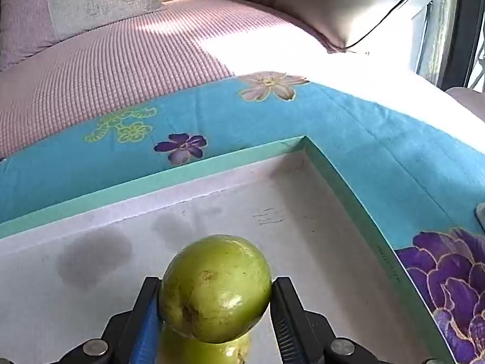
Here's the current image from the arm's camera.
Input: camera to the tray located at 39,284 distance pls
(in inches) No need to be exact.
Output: 8 in.
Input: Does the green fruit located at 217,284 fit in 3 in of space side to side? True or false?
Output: True.
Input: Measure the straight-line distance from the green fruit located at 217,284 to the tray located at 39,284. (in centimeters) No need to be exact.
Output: 17 cm.
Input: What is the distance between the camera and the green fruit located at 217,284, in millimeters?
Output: 100 mm.
